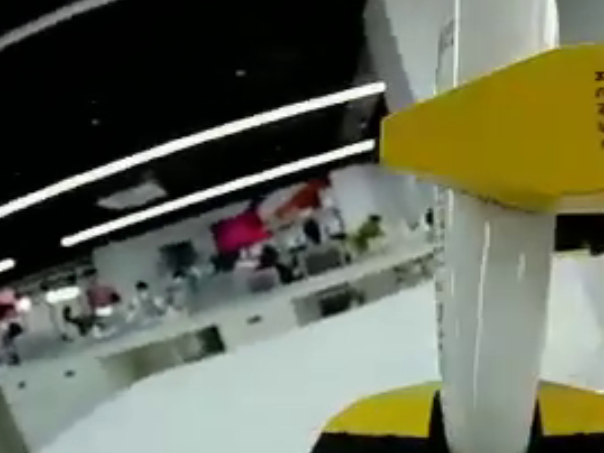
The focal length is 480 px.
What's the camera depth reading for the point at (326,202)?
(a) 8 feet (b) 12 feet (c) 18 feet
Answer: (c) 18 feet
Which one is more distant from the lens: the point at (459,252) or the point at (367,200)?
(a) the point at (367,200) (b) the point at (459,252)
Answer: (a) the point at (367,200)
depth from camera for the point at (165,279)
(a) 33 feet (b) 18 feet
Answer: (b) 18 feet
